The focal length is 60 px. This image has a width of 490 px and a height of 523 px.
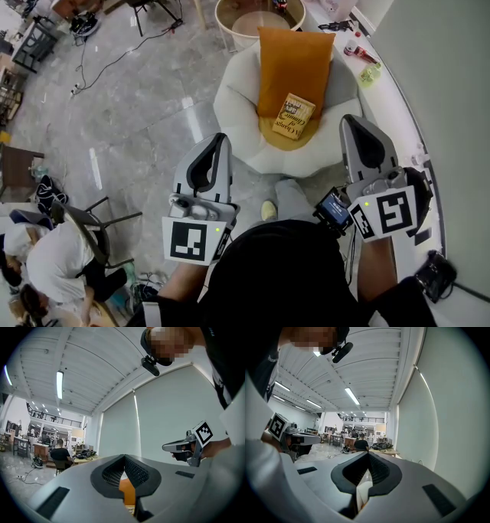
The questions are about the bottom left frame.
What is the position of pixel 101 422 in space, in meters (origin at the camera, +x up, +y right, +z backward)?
(0.152, -0.937, -2.398)

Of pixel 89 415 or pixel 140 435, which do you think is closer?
pixel 140 435

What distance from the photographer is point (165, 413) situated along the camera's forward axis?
0.863 metres

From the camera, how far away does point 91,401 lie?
7.281 feet

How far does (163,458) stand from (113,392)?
210.0 cm

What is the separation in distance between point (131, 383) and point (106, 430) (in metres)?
1.696

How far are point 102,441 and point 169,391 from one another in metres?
2.381

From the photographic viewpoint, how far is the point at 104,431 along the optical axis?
210.2cm

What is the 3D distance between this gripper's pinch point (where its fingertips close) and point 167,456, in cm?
99.9

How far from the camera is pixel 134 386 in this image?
1.371 m

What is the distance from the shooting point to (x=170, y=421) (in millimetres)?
782

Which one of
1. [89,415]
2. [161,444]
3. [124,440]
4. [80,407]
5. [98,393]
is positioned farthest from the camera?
[89,415]

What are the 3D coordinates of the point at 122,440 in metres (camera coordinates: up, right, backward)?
(-0.364, -0.029, -1.426)

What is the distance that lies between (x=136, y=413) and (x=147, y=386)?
73.6 cm

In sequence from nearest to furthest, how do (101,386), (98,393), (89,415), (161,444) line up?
(161,444) < (101,386) < (98,393) < (89,415)

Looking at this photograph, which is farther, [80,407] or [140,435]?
[80,407]

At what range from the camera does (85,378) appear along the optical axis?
1.217 meters

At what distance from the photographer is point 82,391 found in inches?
65.88

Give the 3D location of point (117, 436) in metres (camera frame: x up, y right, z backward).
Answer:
(-0.289, -0.145, -1.550)

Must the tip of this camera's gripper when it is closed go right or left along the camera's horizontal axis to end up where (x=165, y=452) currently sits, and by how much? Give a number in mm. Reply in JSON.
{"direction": "right", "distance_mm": 655}

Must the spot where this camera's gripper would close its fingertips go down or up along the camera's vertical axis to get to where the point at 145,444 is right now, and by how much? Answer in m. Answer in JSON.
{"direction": "down", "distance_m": 0.293}

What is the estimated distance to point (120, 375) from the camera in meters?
1.318

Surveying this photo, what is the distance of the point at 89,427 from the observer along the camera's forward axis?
3.052m

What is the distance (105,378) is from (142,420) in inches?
61.04

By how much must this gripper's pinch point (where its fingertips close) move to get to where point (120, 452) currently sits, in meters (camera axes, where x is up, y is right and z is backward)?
(-0.628, -0.065, -1.265)

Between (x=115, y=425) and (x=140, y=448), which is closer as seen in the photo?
(x=140, y=448)

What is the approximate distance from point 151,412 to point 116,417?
1.021 meters
